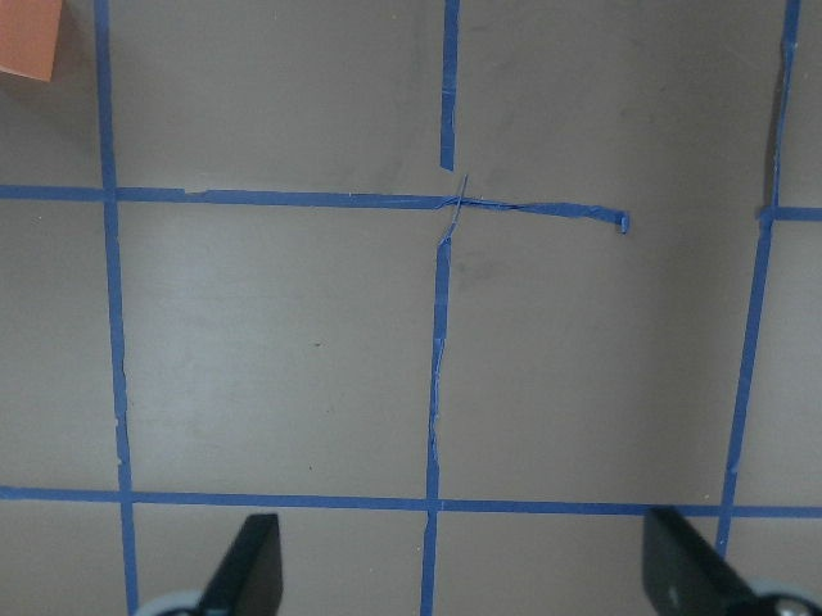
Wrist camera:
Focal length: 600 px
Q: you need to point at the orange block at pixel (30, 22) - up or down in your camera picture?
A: up
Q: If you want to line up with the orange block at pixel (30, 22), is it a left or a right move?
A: left
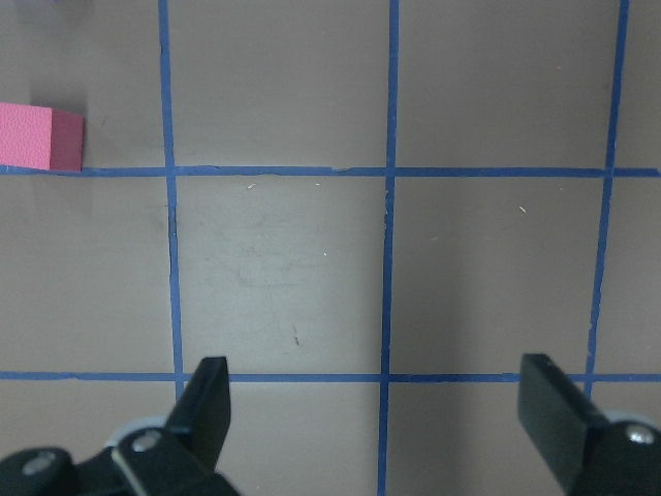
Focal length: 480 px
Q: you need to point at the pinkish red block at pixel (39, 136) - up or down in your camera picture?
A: up
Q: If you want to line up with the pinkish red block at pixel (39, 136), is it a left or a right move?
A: left
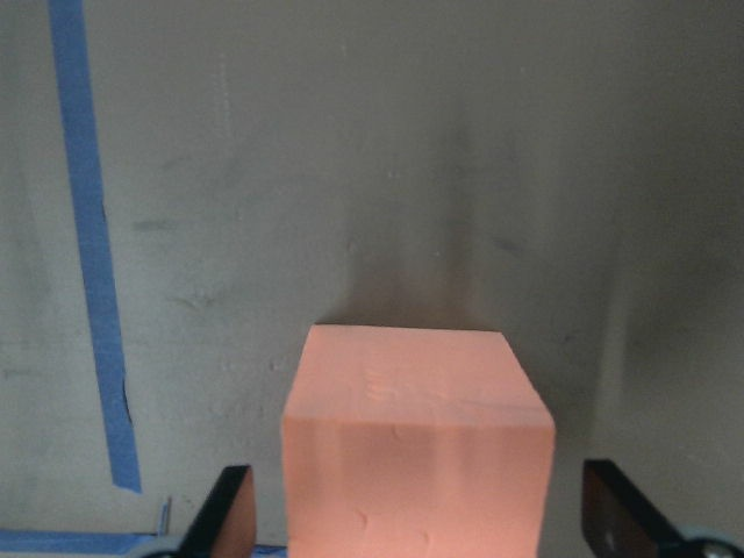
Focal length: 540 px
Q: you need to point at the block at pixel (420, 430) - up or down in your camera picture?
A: up
